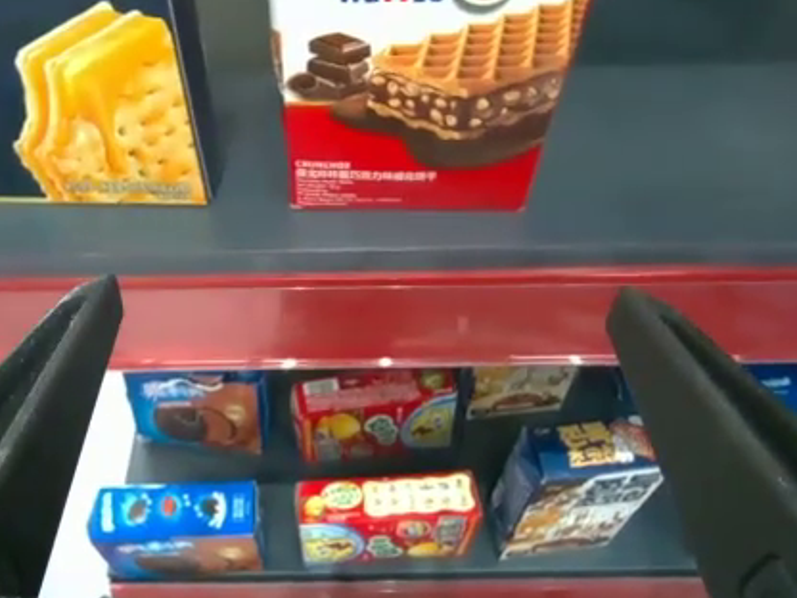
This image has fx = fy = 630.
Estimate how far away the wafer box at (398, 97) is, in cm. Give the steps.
Actual size ≈ 9.8 cm
Opposite edges: (284, 97), (558, 97)
Apparent size = 558 - 284 = 274 px
Depth = focal length × actual size / apparent size = 630 × 9.8 / 274 = 22.5 cm
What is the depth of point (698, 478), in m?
0.10
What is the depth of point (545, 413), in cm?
64.7
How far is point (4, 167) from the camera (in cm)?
25.9
